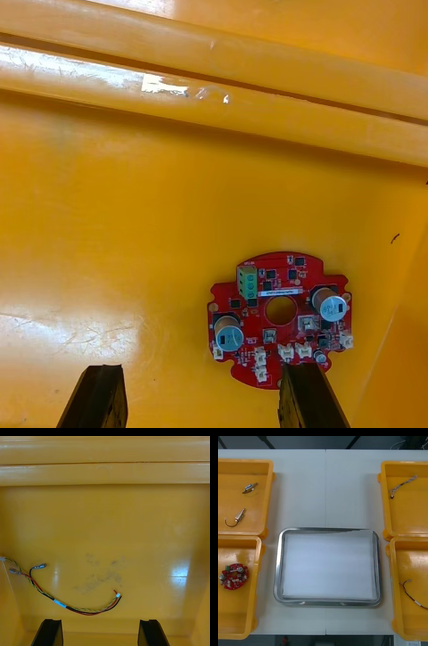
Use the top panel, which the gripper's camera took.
### Compare the surface at (x=261, y=353) with the surface at (x=413, y=45): which one is closer to the camera?
the surface at (x=413, y=45)

### Give me the range from the camera to the circuit board seen at (x=279, y=317). I need it in millimetres.
226 mm

### 400 mm: is the surface at (x=393, y=24) farther than that from the camera?
no

### What's the camera depth reading for the surface at (x=21, y=138) in millimetres?
183 mm

### How far does the surface at (x=389, y=21) lie from the point of view of this shot in millimetres?
181 mm

